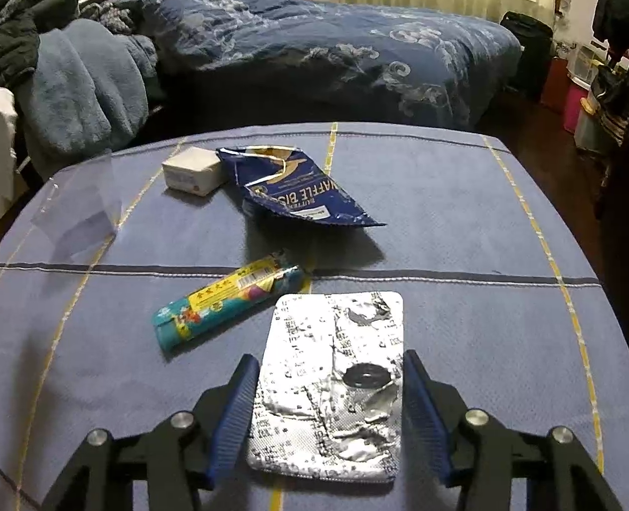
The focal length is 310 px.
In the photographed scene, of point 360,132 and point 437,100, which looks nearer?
point 360,132

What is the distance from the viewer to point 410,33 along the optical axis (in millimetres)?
385

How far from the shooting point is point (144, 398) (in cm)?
11.8

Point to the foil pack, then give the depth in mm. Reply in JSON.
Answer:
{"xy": [329, 389], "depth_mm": 107}

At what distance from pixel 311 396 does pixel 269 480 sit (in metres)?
0.039

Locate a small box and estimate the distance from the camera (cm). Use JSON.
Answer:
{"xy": [192, 175], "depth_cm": 20.7}

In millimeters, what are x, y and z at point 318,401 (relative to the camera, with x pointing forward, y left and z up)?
(104, -1, -53)

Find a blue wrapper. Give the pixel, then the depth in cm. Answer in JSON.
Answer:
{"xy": [294, 193], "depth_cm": 19.3}

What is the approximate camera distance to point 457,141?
0.263 m

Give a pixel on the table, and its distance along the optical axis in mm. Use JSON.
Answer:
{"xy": [455, 247], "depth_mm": 170}

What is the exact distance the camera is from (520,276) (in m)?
0.153

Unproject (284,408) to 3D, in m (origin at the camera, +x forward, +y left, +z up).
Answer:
(0.103, 0.012, -0.056)

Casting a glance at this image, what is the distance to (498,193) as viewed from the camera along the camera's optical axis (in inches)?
8.10

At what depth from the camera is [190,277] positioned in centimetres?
16.5

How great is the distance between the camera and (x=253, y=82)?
0.483 meters

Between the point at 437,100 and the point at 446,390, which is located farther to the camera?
the point at 437,100

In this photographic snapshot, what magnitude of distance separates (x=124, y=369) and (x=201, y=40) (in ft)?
2.146

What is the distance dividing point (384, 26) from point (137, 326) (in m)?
0.567

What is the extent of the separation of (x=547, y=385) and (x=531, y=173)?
1.425 m

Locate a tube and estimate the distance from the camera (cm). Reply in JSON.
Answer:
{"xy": [228, 300], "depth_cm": 14.1}

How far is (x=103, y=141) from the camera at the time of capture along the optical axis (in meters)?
0.462

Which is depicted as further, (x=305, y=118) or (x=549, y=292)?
(x=305, y=118)
